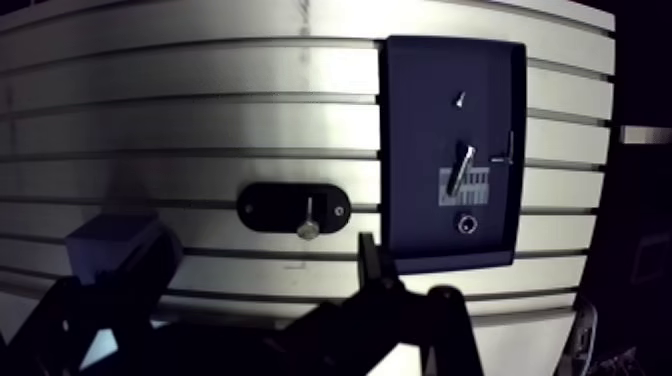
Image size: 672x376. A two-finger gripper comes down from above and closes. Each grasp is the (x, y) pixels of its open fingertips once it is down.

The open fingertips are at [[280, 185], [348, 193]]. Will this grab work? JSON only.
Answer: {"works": false, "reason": "misses"}

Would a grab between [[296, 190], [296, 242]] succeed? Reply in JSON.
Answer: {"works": true}

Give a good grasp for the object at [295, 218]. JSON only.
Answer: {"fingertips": [[287, 241], [315, 179]]}

